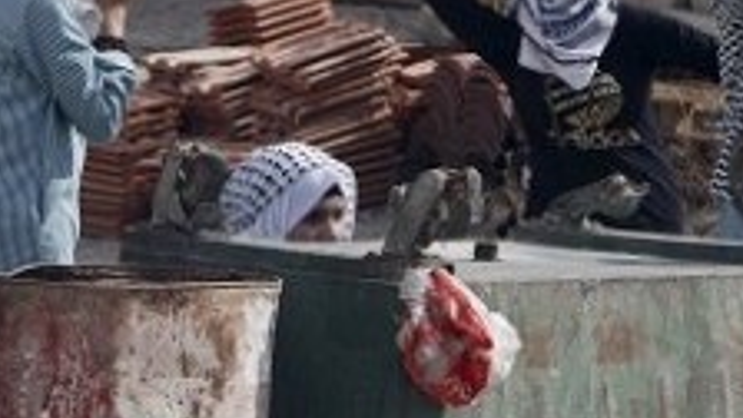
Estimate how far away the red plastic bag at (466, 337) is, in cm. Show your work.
Edges: (401, 282), (510, 374)
Physical size ≈ 19.1 cm
Apparent size = √((510 - 401)² + (374 - 282)²) = 143 px
Focal length ≈ 5390 px
Depth = focal length · physical size / apparent size = 5390 · 19.1 / 143 = 719.9 cm
